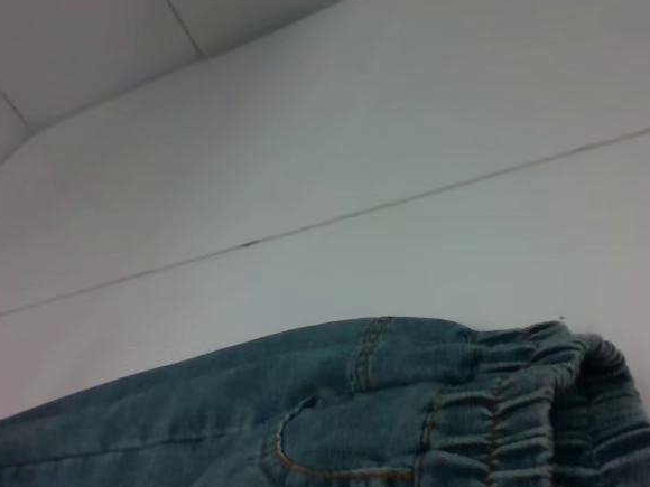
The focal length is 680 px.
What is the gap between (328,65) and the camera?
0.794 m

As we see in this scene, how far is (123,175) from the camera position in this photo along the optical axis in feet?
2.716

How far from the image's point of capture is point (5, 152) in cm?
119.5

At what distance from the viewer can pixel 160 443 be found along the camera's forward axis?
1.244 ft

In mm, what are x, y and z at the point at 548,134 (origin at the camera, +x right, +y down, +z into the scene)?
(149, -72, 452)

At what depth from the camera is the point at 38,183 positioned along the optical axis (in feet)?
3.233

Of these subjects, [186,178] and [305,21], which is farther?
[305,21]

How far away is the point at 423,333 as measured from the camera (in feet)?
1.026

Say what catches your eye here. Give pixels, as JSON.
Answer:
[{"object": "waist", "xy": [536, 420]}]

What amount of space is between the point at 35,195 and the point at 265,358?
2.292 feet

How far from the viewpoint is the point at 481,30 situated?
0.655 m

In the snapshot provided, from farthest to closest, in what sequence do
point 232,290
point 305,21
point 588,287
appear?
point 305,21 → point 232,290 → point 588,287

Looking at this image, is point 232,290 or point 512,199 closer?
point 512,199

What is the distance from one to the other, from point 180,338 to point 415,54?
0.389m

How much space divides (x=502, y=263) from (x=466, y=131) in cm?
16.8

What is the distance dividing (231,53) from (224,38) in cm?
2.5

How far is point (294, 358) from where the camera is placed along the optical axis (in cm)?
34.5

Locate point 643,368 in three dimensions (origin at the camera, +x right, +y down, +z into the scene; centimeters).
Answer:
(13.1, 5.1, 27.7)
